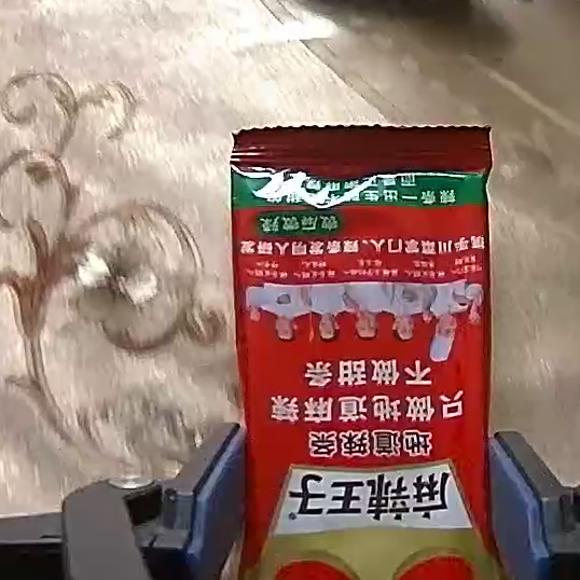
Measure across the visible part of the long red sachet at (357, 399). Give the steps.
True size ~ 4.5 cm
Endpoints: (241, 399), (490, 399)
Apparent size = 490 - 241 = 249 px
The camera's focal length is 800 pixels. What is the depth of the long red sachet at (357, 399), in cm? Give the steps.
Depth = focal length * true size / apparent size = 800 * 4.5 / 249 = 14.5 cm
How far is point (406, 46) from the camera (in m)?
0.21
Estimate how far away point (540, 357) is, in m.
0.17
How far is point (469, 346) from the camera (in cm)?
14.4
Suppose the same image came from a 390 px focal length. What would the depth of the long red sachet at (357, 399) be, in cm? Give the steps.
Depth = focal length * true size / apparent size = 390 * 4.5 / 249 = 7.0 cm
